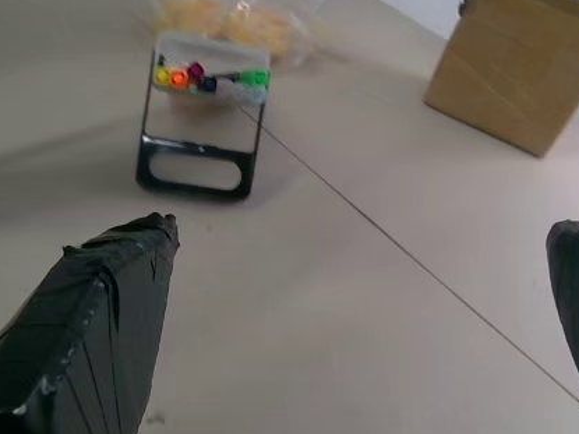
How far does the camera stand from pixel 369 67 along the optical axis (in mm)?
576

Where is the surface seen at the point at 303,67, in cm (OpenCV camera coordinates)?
(1.4, -14.7, 54.1)

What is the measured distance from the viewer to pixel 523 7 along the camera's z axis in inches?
17.94

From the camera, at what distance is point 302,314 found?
1.048 ft

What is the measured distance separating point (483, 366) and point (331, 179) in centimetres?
17.2

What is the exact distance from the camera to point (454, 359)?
31.8 centimetres

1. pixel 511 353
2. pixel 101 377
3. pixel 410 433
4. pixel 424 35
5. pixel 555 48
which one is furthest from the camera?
pixel 424 35

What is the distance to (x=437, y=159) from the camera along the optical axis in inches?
18.72

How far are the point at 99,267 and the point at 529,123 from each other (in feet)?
1.643

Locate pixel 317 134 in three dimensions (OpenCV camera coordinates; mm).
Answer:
(24, -69, 459)

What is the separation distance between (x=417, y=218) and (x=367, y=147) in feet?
0.283

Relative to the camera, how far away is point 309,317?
1.046ft

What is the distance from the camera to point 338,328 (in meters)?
0.317

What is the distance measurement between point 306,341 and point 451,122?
0.313 metres

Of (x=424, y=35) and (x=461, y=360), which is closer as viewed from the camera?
(x=461, y=360)

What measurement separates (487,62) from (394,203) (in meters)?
0.182

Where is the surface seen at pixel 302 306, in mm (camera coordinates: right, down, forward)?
(8, 52, 324)

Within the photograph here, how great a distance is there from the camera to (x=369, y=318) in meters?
0.327

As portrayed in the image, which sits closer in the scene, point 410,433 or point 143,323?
point 143,323

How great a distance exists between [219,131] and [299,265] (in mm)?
130

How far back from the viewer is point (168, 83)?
0.326m

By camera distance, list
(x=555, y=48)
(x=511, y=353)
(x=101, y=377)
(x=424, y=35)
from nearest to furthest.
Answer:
(x=101, y=377), (x=511, y=353), (x=555, y=48), (x=424, y=35)

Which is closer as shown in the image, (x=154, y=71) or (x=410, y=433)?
(x=410, y=433)
